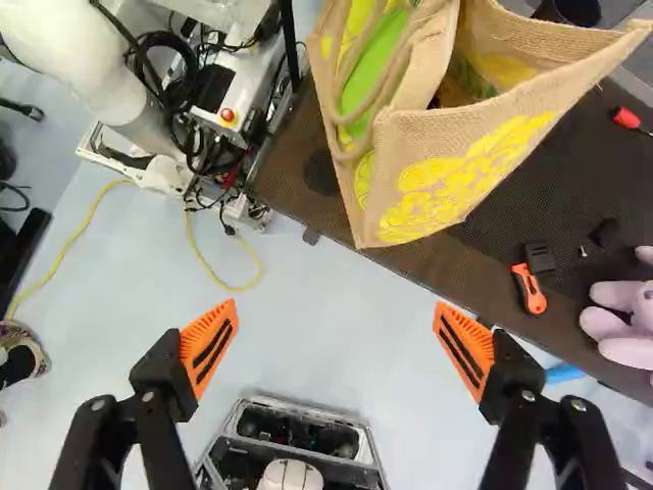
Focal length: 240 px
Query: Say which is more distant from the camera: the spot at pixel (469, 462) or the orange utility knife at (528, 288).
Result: The spot at pixel (469, 462).
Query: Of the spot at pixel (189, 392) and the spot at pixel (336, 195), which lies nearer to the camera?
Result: The spot at pixel (189, 392).
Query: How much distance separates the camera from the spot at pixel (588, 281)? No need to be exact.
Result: Around 50 centimeters.
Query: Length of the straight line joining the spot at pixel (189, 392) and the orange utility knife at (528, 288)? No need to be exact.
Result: Around 57 centimeters.
